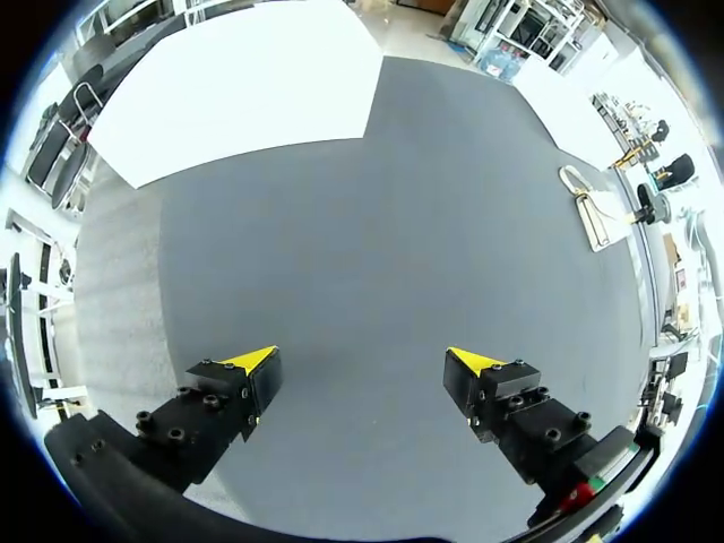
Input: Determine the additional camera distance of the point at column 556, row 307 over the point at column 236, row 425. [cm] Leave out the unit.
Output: 24.2
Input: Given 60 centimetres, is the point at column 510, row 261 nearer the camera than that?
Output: Yes
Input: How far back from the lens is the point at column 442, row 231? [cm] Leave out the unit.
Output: 29.5
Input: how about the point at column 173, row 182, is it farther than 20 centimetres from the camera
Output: Yes
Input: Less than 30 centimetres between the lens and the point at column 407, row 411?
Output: Yes
